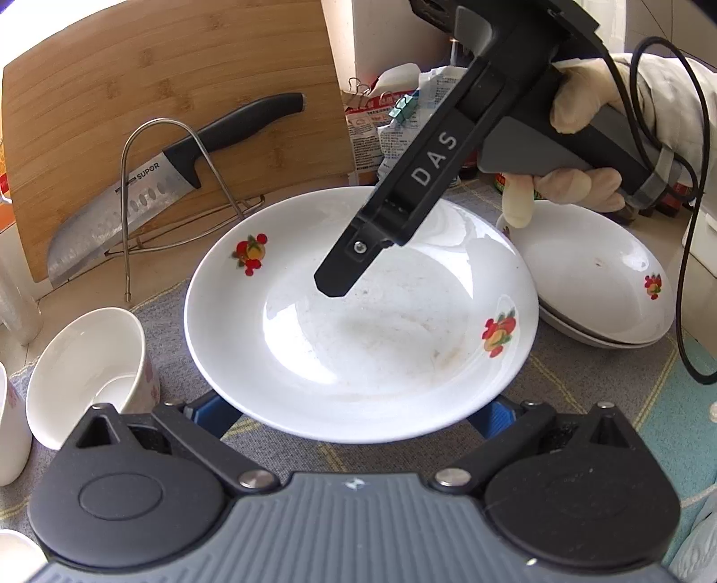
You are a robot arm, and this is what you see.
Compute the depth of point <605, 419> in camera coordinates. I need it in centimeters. Roughly 7.2cm.
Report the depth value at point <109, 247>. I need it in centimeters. Roughly 23.9cm.
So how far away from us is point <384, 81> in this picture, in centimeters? Roughly 34.7cm.
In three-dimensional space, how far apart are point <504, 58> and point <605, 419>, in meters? Roughly 0.130m.
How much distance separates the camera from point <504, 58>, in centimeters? Roughly 9.4cm.
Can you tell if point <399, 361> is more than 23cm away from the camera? Nope.
